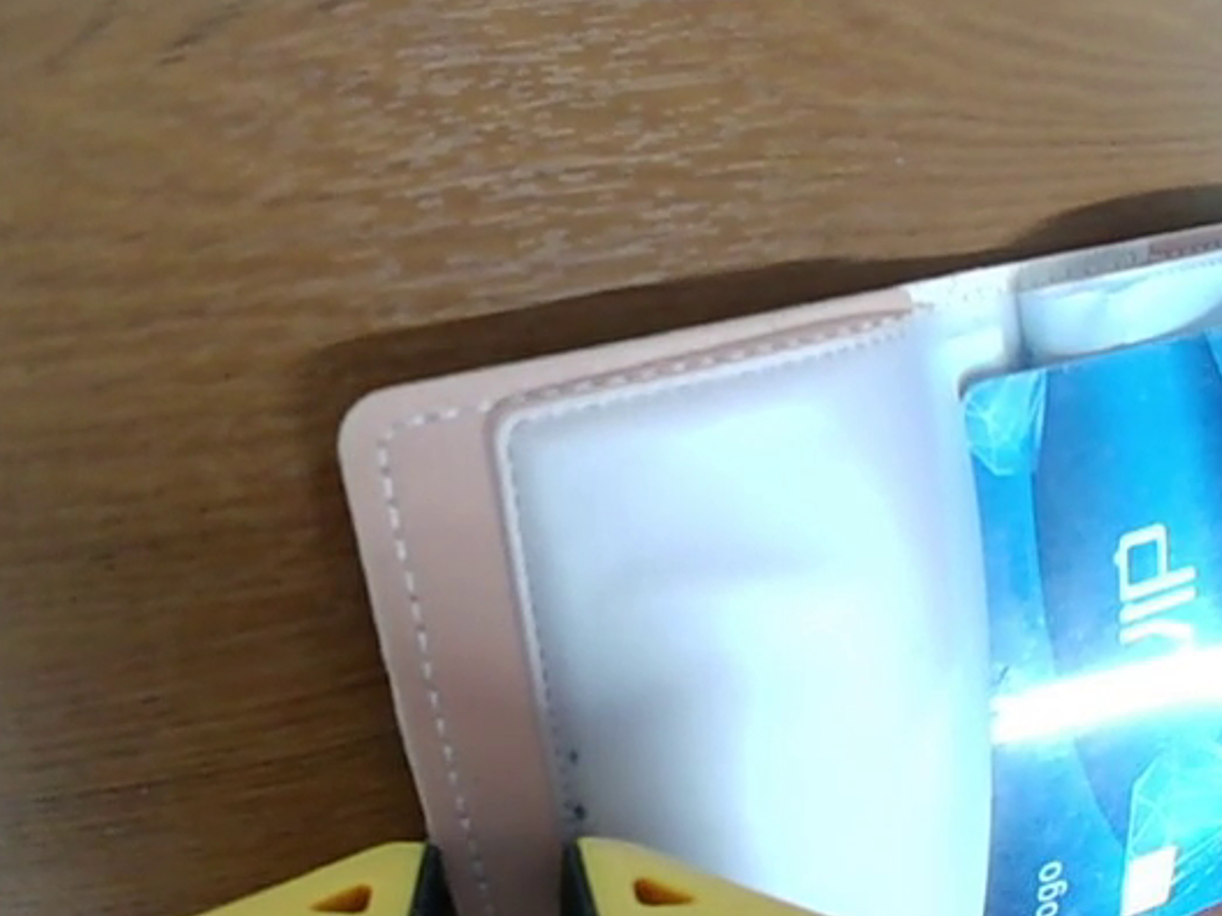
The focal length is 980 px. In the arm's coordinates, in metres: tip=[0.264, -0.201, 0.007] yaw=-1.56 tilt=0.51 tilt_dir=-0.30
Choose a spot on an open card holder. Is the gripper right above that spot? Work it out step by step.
Open card holder: pixel (722, 578)
Where the gripper would land: (541, 860)
Error right in the image ≈ 0.017 m
Error up in the image ≈ 0.030 m
Image right, in the arm's axes = (cos(yaw), sin(yaw)) = (cos(-1.56), sin(-1.56)) = (0.011, -1.000)
Image up, in the arm's axes = (-sin(yaw), cos(yaw)) = (1.000, 0.011)
Move = error right × image right + error up × image up = 0.017 × (0.011, -1.000) + 0.030 × (1.000, 0.011) = (0.030, -0.017) m
Target = tip + move = (0.264, -0.201) + (0.030, -0.017) = (0.294, -0.218) m
Distance to move = √(0.030² + (-0.017)²) = 0.034 m
Lined up (within 0.02 m)? 0.034 ≥ 0.02, so no
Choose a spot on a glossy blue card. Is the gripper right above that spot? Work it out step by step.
Glossy blue card: pixel (1139, 624)
Where the gripper would land: (541, 860)
Error right in the image ≈ 0.068 m
Error up in the image ≈ 0.020 m
Image right, in the arm's axes = (cos(yaw), sin(yaw)) = (cos(-1.56), sin(-1.56)) = (0.011, -1.000)
Image up, in the arm's axes = (-sin(yaw), cos(yaw)) = (1.000, 0.011)
Move = error right × image right + error up × image up = 0.068 × (0.011, -1.000) + 0.020 × (1.000, 0.011) = (0.021, -0.068) m
Target = tip + move = (0.264, -0.201) + (0.021, -0.068) = (0.285, -0.269) m
Distance to move = √(0.021² + (-0.068)²) = 0.071 m
Lined up (within 0.02 m)? 0.071 ≥ 0.02, so no
